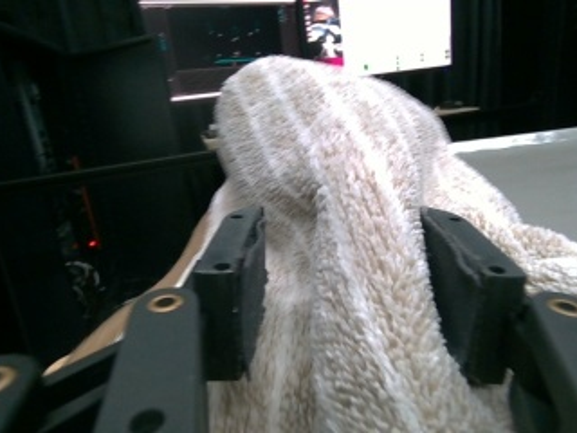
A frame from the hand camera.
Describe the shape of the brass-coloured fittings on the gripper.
They are round rings with a hole in the middle.
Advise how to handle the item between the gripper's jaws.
Grip a fold gently and lift slowly.
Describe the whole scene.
A pale, fluffy striped cloth is bunched up between the black jaws of a gripper. Behind it, lit screens stand out in a dark room, with a grey surface to the right and a small red light among dark equipment on the left.
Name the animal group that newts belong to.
Newts are amphibians.
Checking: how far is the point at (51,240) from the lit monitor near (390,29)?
4.8 feet
